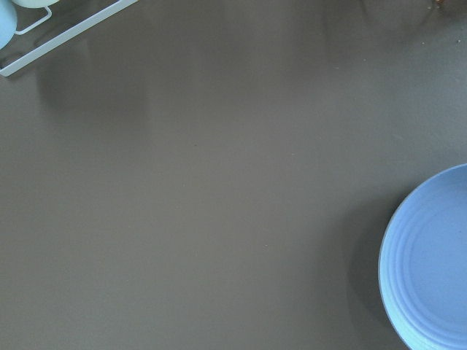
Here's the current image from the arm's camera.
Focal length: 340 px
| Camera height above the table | 37.2 cm |
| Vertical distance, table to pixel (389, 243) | 1.6 cm |
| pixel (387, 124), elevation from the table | 0.0 cm |
